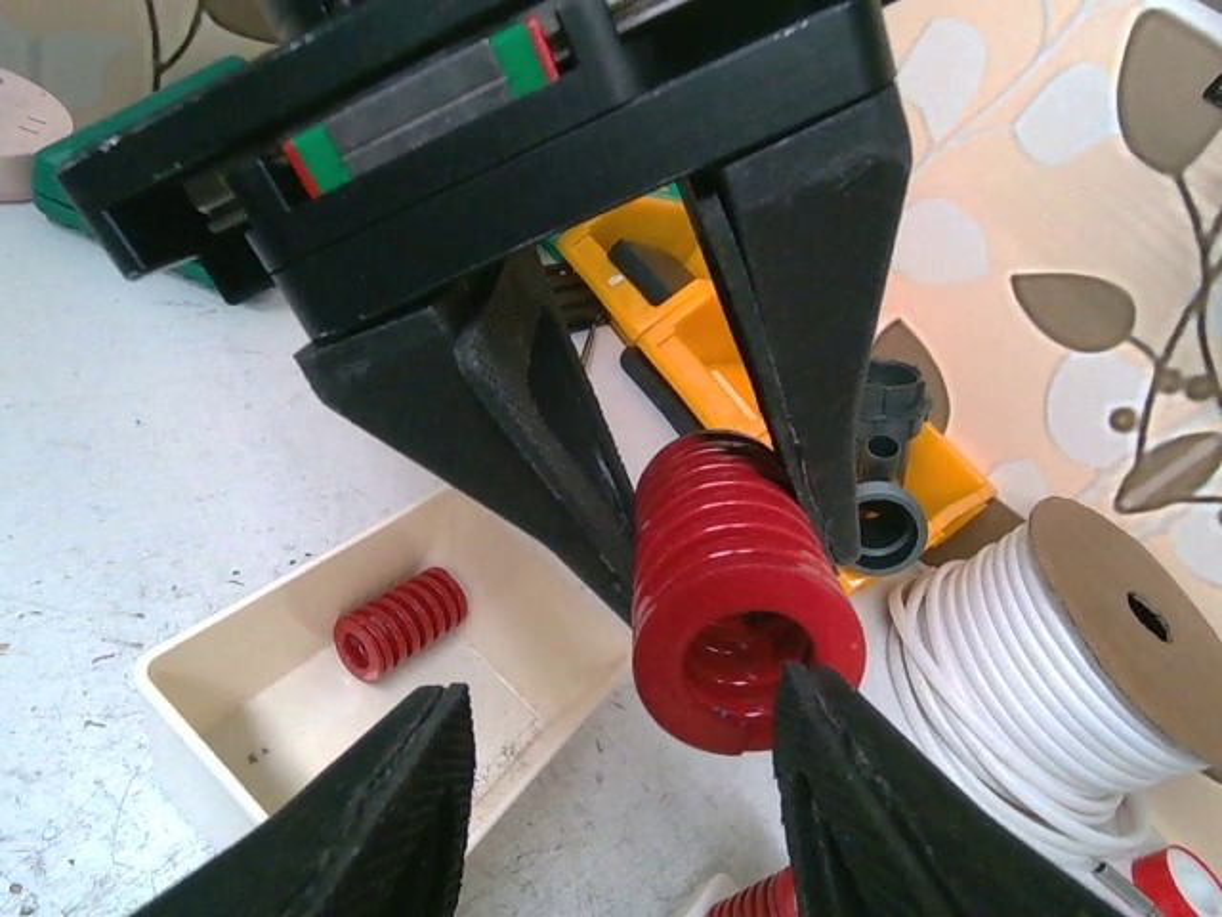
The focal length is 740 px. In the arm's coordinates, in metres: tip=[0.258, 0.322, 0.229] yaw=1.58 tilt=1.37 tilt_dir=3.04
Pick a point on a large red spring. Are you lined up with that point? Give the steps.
Large red spring: at (739, 597)
Spot straight below the gripper: (612, 711)
Error right in the image ~ 0.005 m
Error up in the image ~ 0.005 m
Image right, in the arm's axes = (cos(yaw), sin(yaw)) = (cos(1.58), sin(1.58)) = (-0.009, 1.000)
Image up, in the arm's axes = (-sin(yaw), cos(yaw)) = (-1.000, -0.009)
Move = error right * image right + error up * image up = 0.005 * (-0.009, 1.000) + 0.005 * (-1.000, -0.009) = (-0.005, 0.005) m
Goal = tip + move = (0.258, 0.322) + (-0.005, 0.005) = (0.253, 0.327) m
Distance to move = sqrt((-0.005)**2 + 0.005**2) = 0.007 m
Lined up (within 0.02 m)? 0.007 < 0.02, so yes
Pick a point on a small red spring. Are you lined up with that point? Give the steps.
Small red spring: at (379, 635)
Spot straight below the gripper: (612, 711)
Error right in the image ~ -0.010 m
Error up in the image ~ 0.130 m
Image right, in the arm's axes = (cos(yaw), sin(yaw)) = (cos(1.58), sin(1.58)) = (-0.009, 1.000)
Image up, in the arm's axes = (-sin(yaw), cos(yaw)) = (-1.000, -0.009)
Move = error right * image right + error up * image up = -0.010 * (-0.009, 1.000) + 0.130 * (-1.000, -0.009) = (-0.130, -0.011) m
Goal = tip + move = (0.258, 0.322) + (-0.130, -0.011) = (0.128, 0.311) m
Distance to move = sqrt((-0.130)**2 + (-0.011)**2) = 0.130 m
Lined up (within 0.02 m)? 0.130 >= 0.02, so no
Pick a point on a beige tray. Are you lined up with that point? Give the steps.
Beige tray: at (256, 705)
Spot straight below the gripper: (612, 711)
Error right in the image ~ -0.044 m
Error up in the image ~ 0.101 m
Image right, in the arm's axes = (cos(yaw), sin(yaw)) = (cos(1.58), sin(1.58)) = (-0.009, 1.000)
Image up, in the arm's axes = (-sin(yaw), cos(yaw)) = (-1.000, -0.009)
Move = error right * image right + error up * image up = -0.044 * (-0.009, 1.000) + 0.101 * (-1.000, -0.009) = (-0.101, -0.045) m
Goal = tip + move = (0.258, 0.322) + (-0.101, -0.045) = (0.157, 0.277) m
Distance to move = sqrt((-0.101)**2 + (-0.045)**2) = 0.111 m
Lined up (within 0.02 m)? 0.111 >= 0.02, so no
